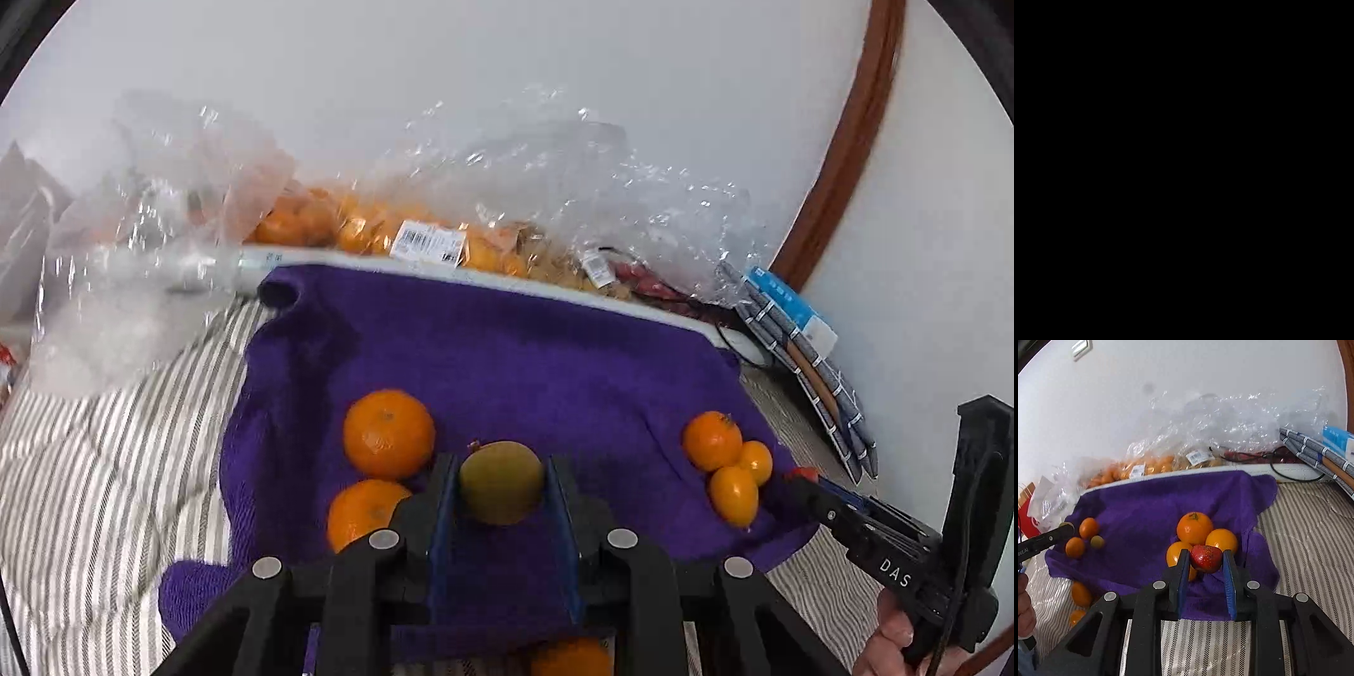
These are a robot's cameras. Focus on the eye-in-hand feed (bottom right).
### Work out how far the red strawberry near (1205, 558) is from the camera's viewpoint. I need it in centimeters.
10.9

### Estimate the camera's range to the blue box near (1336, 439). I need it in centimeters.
23.0

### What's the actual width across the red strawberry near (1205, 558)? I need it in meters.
0.022

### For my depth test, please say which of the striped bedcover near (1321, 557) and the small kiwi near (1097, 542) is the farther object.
small kiwi

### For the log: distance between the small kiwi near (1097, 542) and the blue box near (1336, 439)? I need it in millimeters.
483

